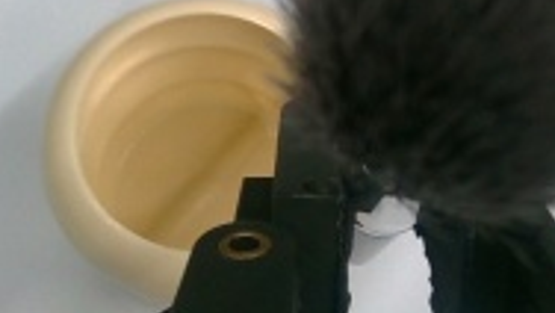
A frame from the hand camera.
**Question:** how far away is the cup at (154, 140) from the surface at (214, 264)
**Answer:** Around 209 millimetres.

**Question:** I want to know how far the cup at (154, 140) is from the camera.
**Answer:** That's 276 millimetres.

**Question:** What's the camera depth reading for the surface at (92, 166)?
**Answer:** Roughly 200 millimetres.

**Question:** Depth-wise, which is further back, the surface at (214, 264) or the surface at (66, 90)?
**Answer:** The surface at (66, 90) is the farther one.

